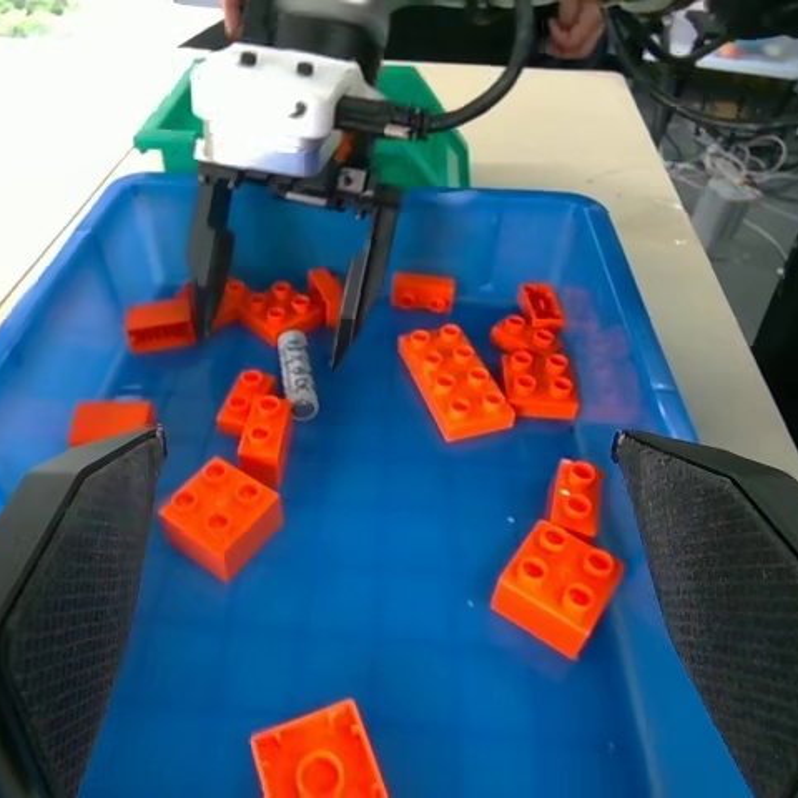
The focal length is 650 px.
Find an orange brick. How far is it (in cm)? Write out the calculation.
Location: (554, 591)
Endpoints: (529, 631), (585, 542)
Apparent span = √((585 − 529)² + (631 − 542)²) = 105 px
Actual span ≈ 3.4 cm
Distance = focal length × actual span / apparent span = 650 × 3.4 / 105 = 21.0 cm
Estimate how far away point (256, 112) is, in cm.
20.1
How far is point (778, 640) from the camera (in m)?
0.064
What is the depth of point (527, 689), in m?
0.193
